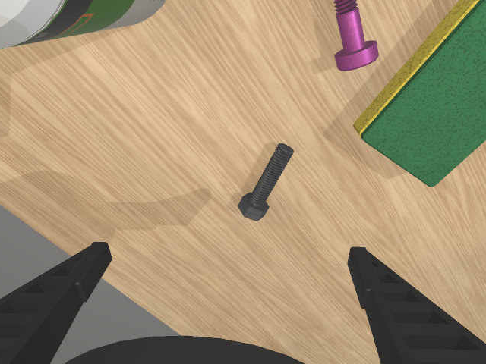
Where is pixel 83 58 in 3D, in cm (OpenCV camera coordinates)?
(-9.5, -7.5, 19.2)

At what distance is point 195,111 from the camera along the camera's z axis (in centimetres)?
20.5

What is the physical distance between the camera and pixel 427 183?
0.638ft

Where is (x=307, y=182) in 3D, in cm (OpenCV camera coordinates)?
(4.7, 0.0, 22.7)

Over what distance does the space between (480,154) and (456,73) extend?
8.1 cm

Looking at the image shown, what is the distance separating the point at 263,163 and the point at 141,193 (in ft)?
0.315

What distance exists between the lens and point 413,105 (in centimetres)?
17.0

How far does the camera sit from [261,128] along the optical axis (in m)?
0.208

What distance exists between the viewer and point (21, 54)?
0.632ft

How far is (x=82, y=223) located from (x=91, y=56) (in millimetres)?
132

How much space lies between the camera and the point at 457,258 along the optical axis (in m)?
0.257

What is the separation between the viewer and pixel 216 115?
0.205 m

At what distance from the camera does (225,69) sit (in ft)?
0.625

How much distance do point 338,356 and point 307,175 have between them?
9.00 inches

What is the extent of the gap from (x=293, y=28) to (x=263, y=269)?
7.52 inches

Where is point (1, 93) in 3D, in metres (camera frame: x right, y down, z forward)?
(-0.153, -0.057, 0.205)

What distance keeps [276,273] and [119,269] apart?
0.456 feet

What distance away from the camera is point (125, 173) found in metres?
0.231
